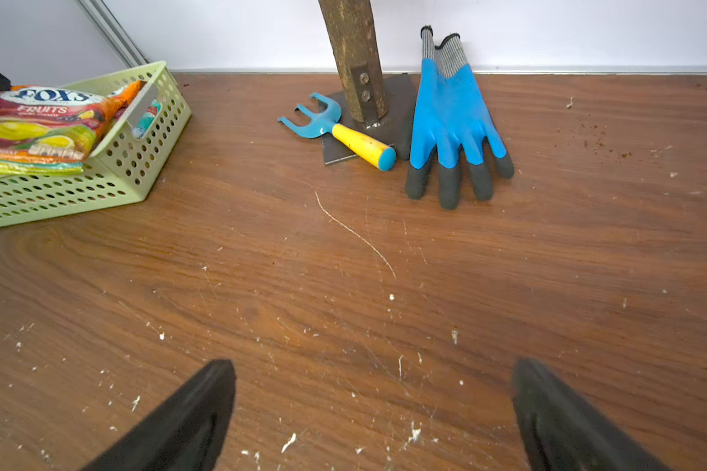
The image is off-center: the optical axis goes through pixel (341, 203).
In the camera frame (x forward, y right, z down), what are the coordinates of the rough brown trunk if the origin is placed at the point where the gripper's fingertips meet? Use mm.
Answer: 215, -11, -231
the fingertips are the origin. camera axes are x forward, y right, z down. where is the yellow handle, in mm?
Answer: 292, -27, -139
